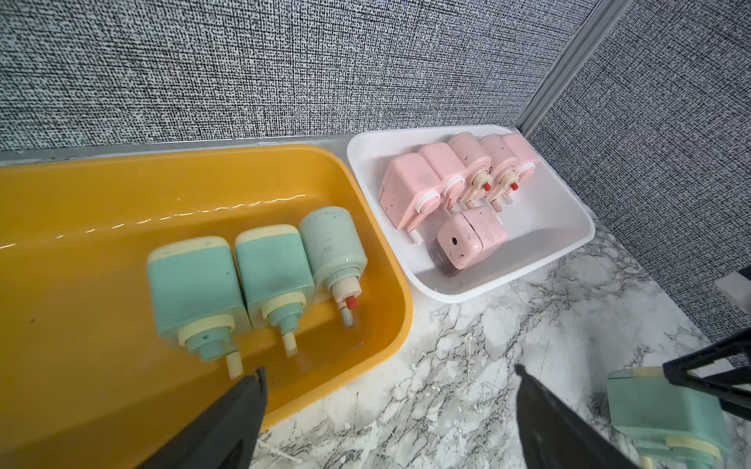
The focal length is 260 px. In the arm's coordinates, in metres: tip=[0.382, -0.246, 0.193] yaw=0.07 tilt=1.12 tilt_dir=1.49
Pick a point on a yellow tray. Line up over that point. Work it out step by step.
Yellow tray: pixel (103, 389)
Spot straight below the gripper: (324, 420)
Gap right in the image ≈ -0.174 m
Gap up in the image ≈ 0.016 m
Image right, in the arm's axes = (cos(yaw), sin(yaw)) = (cos(0.07), sin(0.07)) = (0.998, 0.070)
Image up, in the arm's axes = (-sin(yaw), cos(yaw)) = (-0.070, 0.998)
Move = gap right * image right + gap up * image up = -0.174 * (0.998, 0.070) + 0.016 * (-0.070, 0.998) = (-0.175, 0.004) m
Goal = tip + move = (0.382, -0.246) + (-0.175, 0.004) = (0.207, -0.242) m
Distance to move = sqrt((-0.175)^2 + 0.004^2) = 0.175 m
Lined up before the move (within 0.02 m)? 0.175 >= 0.02, so no
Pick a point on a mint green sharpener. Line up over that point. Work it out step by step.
Mint green sharpener: pixel (196, 297)
Spot straight below the gripper: (324, 420)
Gap right in the image ≈ -0.108 m
Gap up in the image ≈ 0.063 m
Image right, in the arm's axes = (cos(yaw), sin(yaw)) = (cos(0.07), sin(0.07)) = (0.998, 0.070)
Image up, in the arm's axes = (-sin(yaw), cos(yaw)) = (-0.070, 0.998)
Move = gap right * image right + gap up * image up = -0.108 * (0.998, 0.070) + 0.063 * (-0.070, 0.998) = (-0.112, 0.055) m
Goal = tip + move = (0.382, -0.246) + (-0.112, 0.055) = (0.270, -0.191) m
Distance to move = sqrt((-0.112)^2 + 0.055^2) = 0.125 m
Lined up before the move (within 0.02 m)? 0.125 >= 0.02, so no
